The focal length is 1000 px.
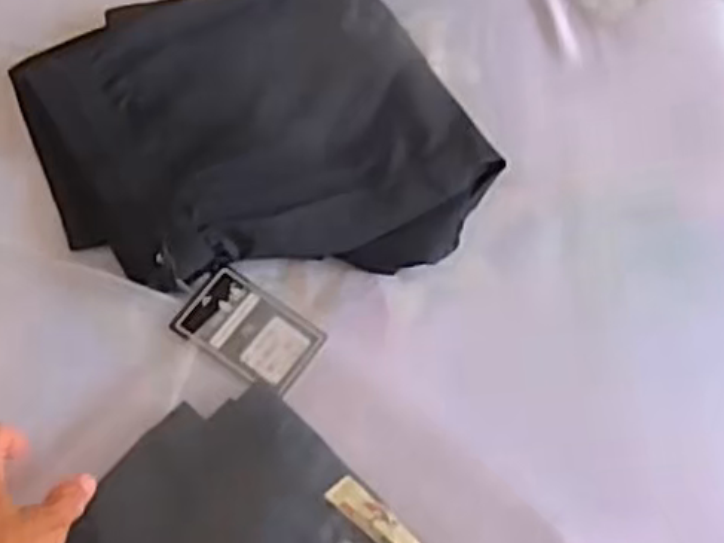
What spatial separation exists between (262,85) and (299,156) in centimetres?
6.3

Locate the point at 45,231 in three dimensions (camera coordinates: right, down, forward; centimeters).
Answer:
(-21.8, -2.8, 67.0)

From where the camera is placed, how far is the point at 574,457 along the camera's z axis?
61.1 centimetres

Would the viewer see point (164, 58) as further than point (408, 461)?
Yes

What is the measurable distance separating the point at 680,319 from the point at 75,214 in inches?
15.89

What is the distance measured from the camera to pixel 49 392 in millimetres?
611

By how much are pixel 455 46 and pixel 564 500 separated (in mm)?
377

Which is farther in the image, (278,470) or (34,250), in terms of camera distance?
(34,250)

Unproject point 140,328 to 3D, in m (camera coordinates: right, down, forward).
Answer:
(-0.143, 0.036, 0.638)

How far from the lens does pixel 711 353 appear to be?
0.64 meters

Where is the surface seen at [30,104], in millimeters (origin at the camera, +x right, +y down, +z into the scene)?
(-247, -124, 718)

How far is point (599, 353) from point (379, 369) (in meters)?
0.14

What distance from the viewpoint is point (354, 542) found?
562 millimetres

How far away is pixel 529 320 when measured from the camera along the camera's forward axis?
665 mm

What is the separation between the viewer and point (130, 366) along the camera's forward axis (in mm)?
624

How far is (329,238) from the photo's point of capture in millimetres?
672

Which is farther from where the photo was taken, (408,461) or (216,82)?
(216,82)

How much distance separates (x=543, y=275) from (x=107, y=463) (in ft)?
1.01

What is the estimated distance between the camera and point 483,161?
0.70 m

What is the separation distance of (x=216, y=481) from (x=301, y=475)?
0.159 feet

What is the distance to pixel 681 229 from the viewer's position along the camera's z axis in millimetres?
694
